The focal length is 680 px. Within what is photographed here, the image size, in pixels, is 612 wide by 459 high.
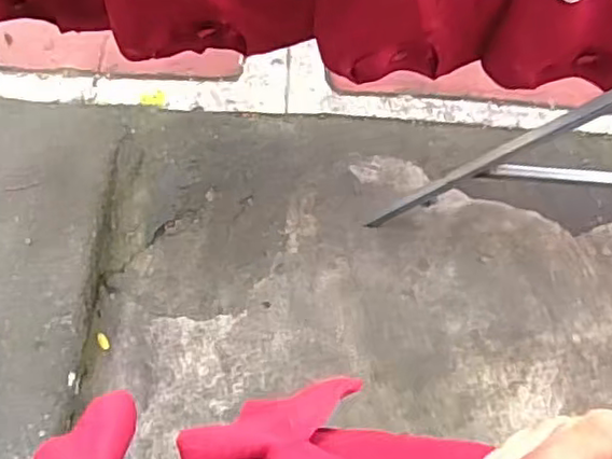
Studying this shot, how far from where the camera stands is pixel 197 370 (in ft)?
3.900

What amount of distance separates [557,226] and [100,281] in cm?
84.3

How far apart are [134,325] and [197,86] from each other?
1.622 ft

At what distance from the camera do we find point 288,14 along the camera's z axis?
88.8 cm

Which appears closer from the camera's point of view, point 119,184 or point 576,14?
point 576,14

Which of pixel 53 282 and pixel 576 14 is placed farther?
pixel 53 282

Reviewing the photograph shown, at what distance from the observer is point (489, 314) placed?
125.7 cm

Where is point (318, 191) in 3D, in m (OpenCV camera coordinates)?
(0.021, -0.076, 1.289)

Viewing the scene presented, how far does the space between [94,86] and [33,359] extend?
1.841 ft

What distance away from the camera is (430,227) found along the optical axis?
50.53 inches

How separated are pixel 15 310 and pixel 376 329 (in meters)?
0.611

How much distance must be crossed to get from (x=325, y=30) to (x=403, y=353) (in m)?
0.601

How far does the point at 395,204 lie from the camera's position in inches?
48.87

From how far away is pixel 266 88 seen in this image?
4.467ft

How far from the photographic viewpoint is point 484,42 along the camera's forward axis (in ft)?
3.019

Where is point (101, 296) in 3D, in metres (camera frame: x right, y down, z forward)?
(-0.358, 0.113, 1.195)

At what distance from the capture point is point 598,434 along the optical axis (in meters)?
0.239

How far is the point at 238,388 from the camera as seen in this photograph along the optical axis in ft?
3.906

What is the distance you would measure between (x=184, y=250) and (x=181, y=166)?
16.4 centimetres

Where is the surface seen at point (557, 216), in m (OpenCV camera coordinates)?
(0.472, -0.031, 1.312)
